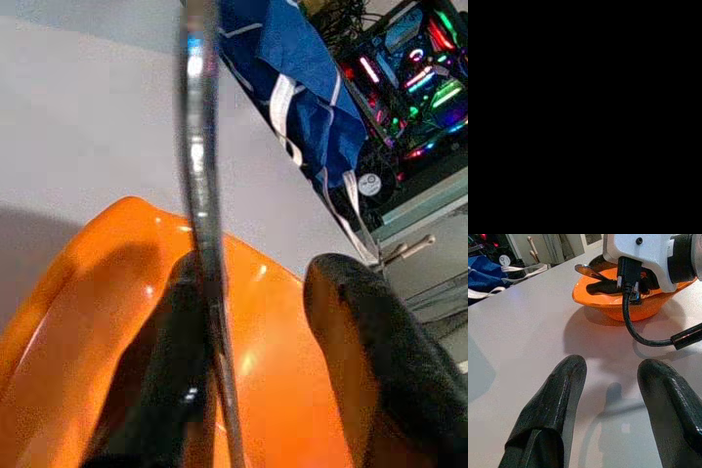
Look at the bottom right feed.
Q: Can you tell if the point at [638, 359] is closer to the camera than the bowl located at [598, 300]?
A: yes
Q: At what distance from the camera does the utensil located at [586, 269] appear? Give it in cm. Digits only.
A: 23
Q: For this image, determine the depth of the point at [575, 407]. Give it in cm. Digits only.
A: 9
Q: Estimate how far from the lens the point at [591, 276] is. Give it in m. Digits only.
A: 0.25
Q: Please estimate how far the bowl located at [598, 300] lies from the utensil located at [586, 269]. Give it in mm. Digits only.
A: 105
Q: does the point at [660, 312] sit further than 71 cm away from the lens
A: no
